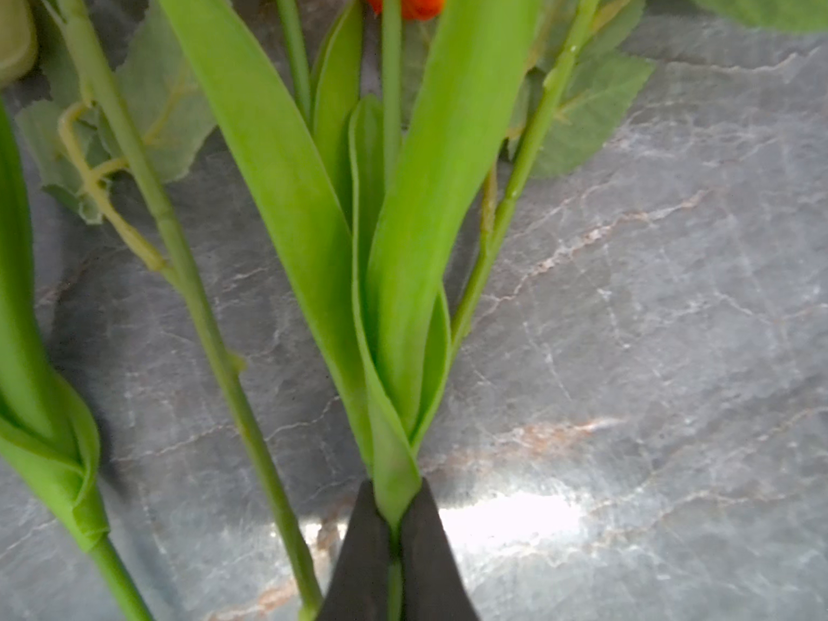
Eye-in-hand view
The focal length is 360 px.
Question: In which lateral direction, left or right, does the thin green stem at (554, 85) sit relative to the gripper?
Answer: right

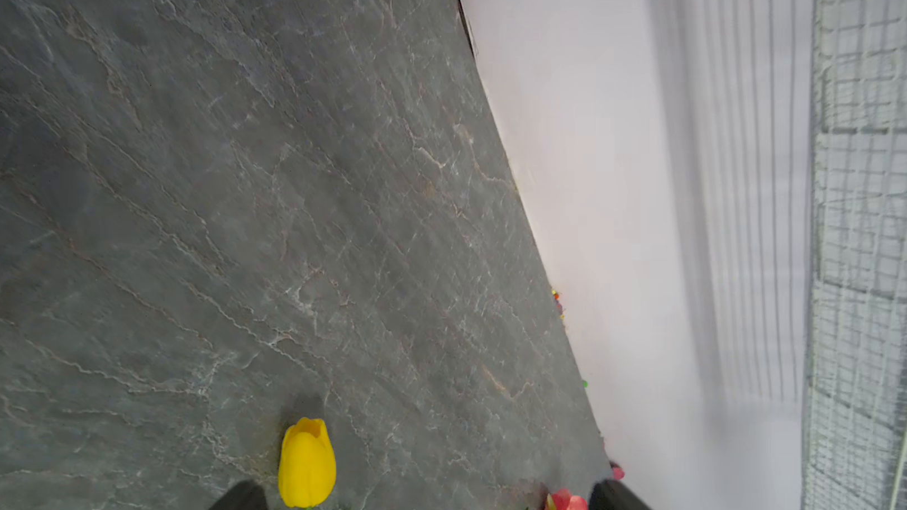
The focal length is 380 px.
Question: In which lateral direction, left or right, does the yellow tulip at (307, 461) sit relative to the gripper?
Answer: left

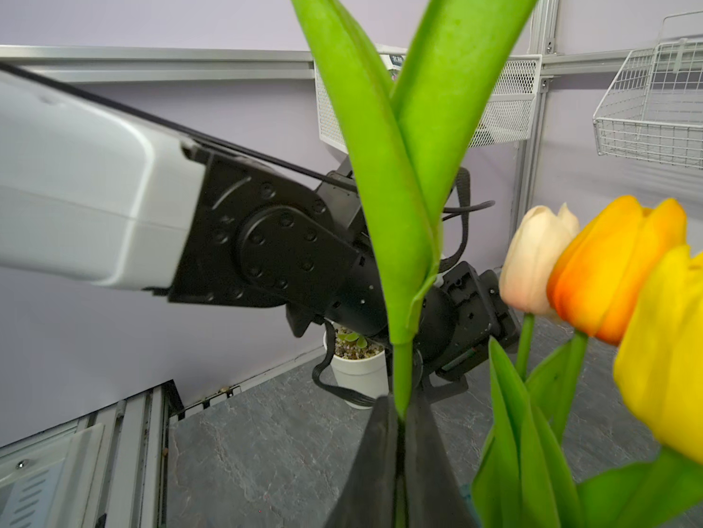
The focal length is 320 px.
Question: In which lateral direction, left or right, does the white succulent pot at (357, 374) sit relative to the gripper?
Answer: left

